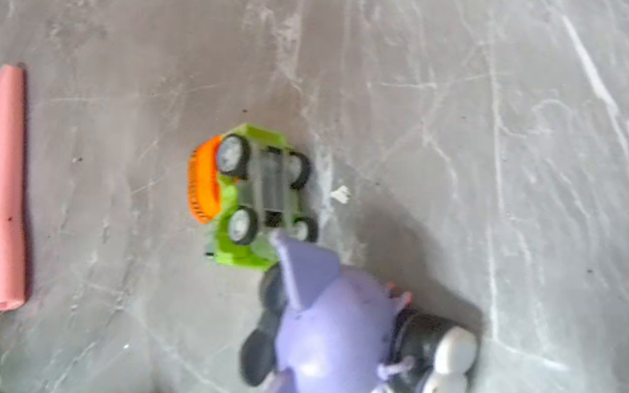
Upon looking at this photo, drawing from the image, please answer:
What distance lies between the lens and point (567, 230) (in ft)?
0.436

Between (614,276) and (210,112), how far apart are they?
0.177 meters

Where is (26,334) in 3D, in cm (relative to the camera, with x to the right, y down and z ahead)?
(-13.7, 6.4, 32.1)

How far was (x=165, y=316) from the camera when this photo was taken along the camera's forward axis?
24.7 centimetres

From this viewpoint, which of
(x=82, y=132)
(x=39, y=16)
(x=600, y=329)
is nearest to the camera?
(x=600, y=329)

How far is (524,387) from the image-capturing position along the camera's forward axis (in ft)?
0.448

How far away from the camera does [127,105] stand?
0.291 metres

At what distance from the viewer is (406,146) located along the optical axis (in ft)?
0.569

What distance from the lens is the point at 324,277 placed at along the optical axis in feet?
0.472

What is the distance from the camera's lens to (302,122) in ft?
0.681

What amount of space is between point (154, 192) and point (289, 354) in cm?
14.0

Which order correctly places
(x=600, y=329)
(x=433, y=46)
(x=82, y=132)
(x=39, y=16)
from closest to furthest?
1. (x=600, y=329)
2. (x=433, y=46)
3. (x=82, y=132)
4. (x=39, y=16)

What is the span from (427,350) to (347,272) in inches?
1.13

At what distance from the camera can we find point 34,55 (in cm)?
37.1

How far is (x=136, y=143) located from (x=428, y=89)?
16.1cm

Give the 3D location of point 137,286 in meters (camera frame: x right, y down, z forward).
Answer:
(-0.072, 0.036, 0.263)

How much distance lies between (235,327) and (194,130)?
0.083m

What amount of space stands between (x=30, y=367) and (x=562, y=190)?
279mm

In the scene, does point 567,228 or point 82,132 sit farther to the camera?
point 82,132

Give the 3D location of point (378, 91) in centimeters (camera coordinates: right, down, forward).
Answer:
(2.3, -3.4, 18.4)

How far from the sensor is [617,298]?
0.401 ft

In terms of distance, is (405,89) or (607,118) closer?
(607,118)
